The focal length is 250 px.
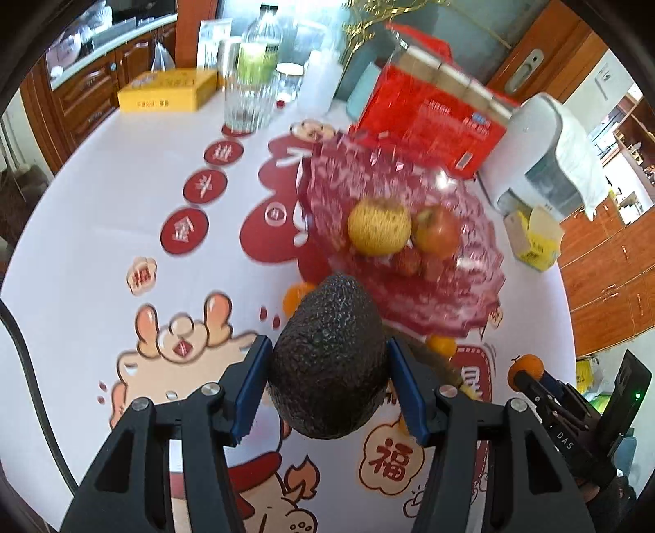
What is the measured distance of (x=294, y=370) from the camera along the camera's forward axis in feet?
0.300

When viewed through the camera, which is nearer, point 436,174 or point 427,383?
point 427,383

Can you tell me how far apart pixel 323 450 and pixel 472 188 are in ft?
1.775

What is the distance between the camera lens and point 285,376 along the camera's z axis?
0.092 meters

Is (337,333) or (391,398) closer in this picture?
(337,333)

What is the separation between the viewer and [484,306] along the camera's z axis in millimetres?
236

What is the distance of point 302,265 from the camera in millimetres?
264

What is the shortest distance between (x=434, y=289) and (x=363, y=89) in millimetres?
363

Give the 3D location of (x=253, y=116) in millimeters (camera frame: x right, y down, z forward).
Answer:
(-108, -242, 310)

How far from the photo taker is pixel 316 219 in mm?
212

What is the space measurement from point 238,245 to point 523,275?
0.516m

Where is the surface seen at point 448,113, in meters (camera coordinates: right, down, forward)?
(0.198, -0.264, 0.305)

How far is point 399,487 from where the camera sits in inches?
7.57

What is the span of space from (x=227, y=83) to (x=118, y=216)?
0.234 m

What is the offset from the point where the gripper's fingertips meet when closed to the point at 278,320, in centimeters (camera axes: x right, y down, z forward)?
(-4.4, 0.5, 10.3)

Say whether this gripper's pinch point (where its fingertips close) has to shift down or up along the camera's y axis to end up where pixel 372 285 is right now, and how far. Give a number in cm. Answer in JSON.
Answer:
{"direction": "up", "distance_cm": 2.8}

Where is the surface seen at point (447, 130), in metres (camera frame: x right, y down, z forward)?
(0.205, -0.249, 0.336)

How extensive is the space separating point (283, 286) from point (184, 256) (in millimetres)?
110

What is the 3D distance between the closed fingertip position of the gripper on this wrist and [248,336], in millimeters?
115

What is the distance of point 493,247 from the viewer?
0.934 feet

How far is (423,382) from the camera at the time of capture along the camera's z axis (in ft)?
0.265

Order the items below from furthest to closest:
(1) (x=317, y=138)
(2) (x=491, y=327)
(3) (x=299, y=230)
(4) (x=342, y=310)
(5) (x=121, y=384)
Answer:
(1) (x=317, y=138) → (2) (x=491, y=327) → (3) (x=299, y=230) → (5) (x=121, y=384) → (4) (x=342, y=310)

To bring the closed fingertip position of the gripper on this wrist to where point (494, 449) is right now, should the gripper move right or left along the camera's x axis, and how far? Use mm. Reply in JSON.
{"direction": "right", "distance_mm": 57}

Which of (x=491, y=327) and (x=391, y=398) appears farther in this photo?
(x=491, y=327)

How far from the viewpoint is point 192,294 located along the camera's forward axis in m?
0.217

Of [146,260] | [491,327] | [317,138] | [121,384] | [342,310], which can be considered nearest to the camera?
[342,310]

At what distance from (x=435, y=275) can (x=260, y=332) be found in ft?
0.675
